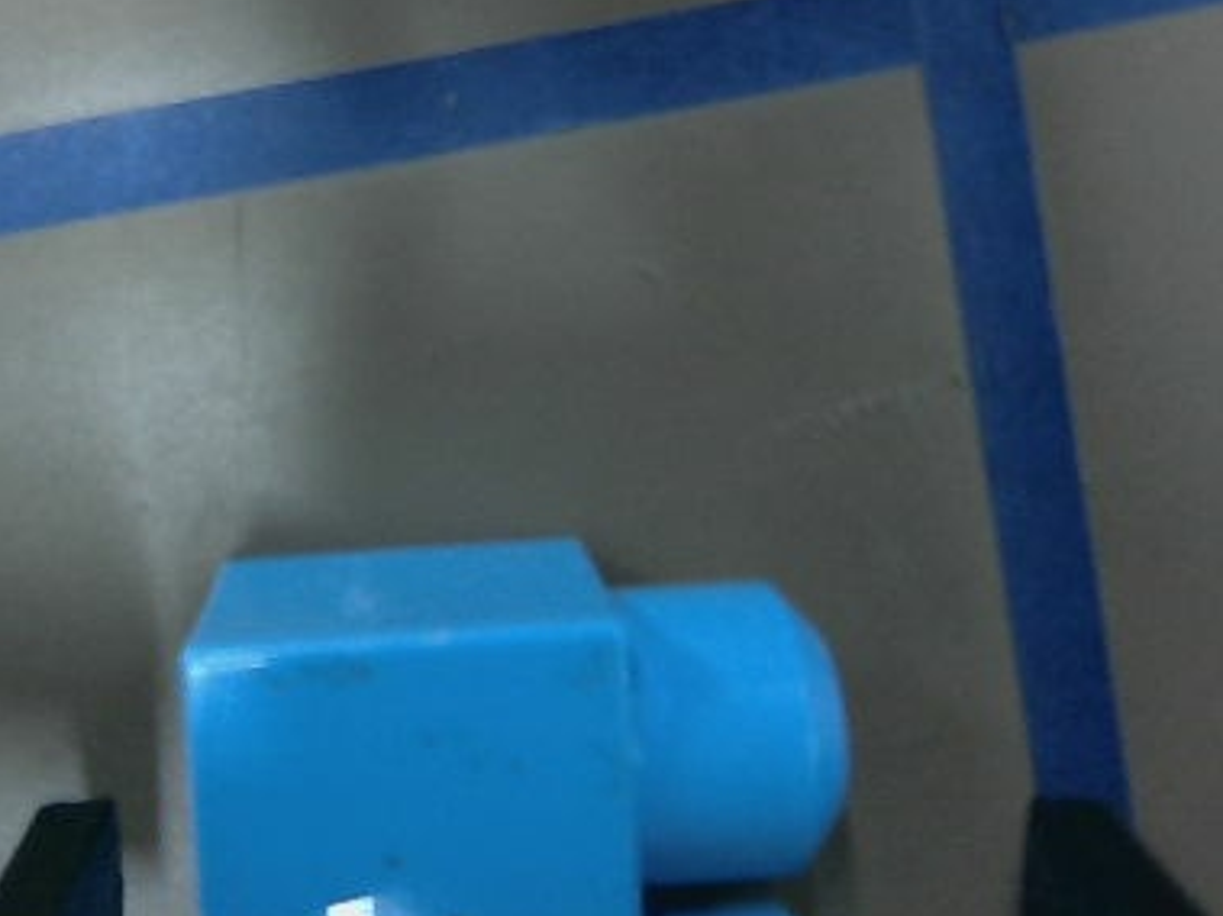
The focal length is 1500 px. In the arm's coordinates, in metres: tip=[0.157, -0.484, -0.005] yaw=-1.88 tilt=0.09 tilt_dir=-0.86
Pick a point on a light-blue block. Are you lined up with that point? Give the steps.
Light-blue block: at (459, 801)
Spot straight below the gripper: (582, 826)
Gap right in the picture ≈ -0.013 m
Gap up in the picture ≈ 0.016 m
Picture right, in the arm's axes = (cos(yaw), sin(yaw)) = (cos(-1.88), sin(-1.88)) = (-0.304, -0.953)
Picture up, in the arm's axes = (-sin(yaw), cos(yaw)) = (0.953, -0.304)
Move = gap right × picture right + gap up × picture up = -0.013 × (-0.304, -0.953) + 0.016 × (0.953, -0.304) = (0.019, 0.008) m
Goal = tip + move = (0.157, -0.484) + (0.019, 0.008) = (0.176, -0.476) m
Length of the move = √(0.019² + 0.008²) = 0.021 m
Lined up (within 0.02 m)? 0.021 ≥ 0.02, so no
